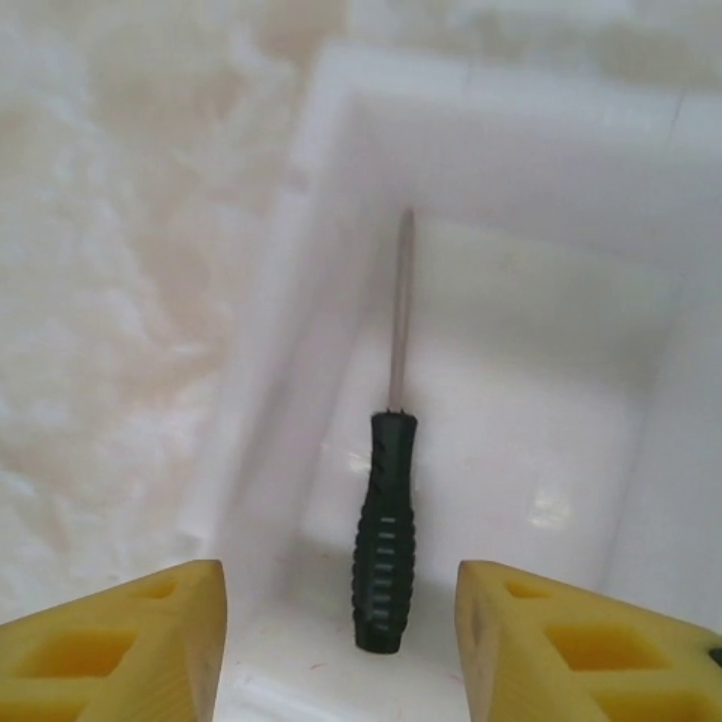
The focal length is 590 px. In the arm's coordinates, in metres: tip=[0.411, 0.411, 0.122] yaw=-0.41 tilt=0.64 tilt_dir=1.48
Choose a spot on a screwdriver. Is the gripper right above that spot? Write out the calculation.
Screwdriver: at (385, 527)
Where the gripper would land: (407, 524)
Error right in the image ≈ -0.006 m
Error up in the image ≈ -0.001 m
Image right, in the arm's axes = (cos(yaw), sin(yaw)) = (cos(-0.41), sin(-0.41)) = (0.917, -0.399)
Image up, in the arm's axes = (-sin(yaw), cos(yaw)) = (0.399, 0.917)
Move = error right · image right + error up · image up = -0.006 · (0.917, -0.399) + (-0.001) · (0.399, 0.917) = (-0.006, 0.001) m
New position = tip + move = (0.411, 0.411) + (-0.006, 0.001) = (0.405, 0.412) m
Distance to move = √((-0.006)² + 0.001²) = 0.006 m
Lined up (within 0.02 m)? 0.006 < 0.02, so yes
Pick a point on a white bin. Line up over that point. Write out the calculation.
White bin: at (721, 452)
Where the gripper would land: (407, 524)
Error right in the image ≈ 0.074 m
Error up in the image ≈ 0.021 m
Image right, in the arm's axes = (cos(yaw), sin(yaw)) = (cos(-0.41), sin(-0.41)) = (0.917, -0.399)
Image up, in the arm's axes = (-sin(yaw), cos(yaw)) = (0.399, 0.917)
Move = error right · image right + error up · image up = 0.074 · (0.917, -0.399) + 0.021 · (0.399, 0.917) = (0.076, -0.010) m
New position = tip + move = (0.411, 0.411) + (0.076, -0.010) = (0.487, 0.401) m
Distance to move = √(0.076² + (-0.010)²) = 0.077 m
Lined up to begin with (within 0.02 m)? 0.077 ≥ 0.02, so no
